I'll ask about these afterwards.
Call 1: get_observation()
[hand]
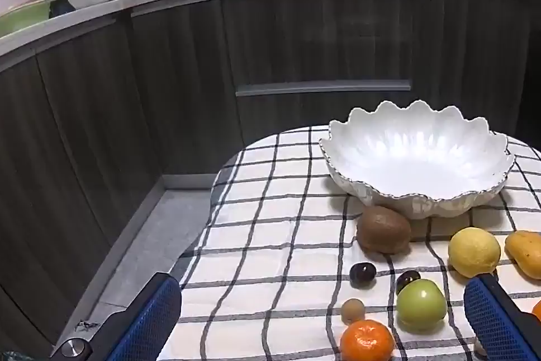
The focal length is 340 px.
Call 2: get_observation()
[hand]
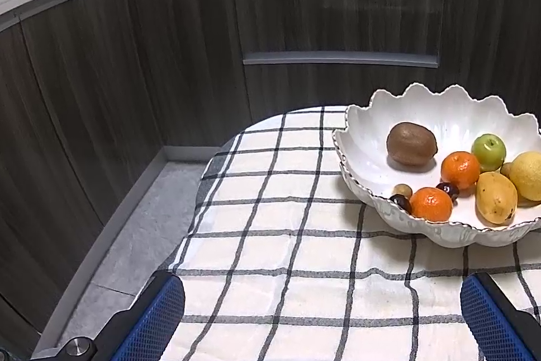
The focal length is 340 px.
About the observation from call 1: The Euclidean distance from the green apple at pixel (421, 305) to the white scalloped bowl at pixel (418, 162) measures 0.32 m.
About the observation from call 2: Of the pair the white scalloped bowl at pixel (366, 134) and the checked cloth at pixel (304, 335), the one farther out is the white scalloped bowl.
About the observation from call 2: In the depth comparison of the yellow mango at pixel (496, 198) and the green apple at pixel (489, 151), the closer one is the yellow mango.
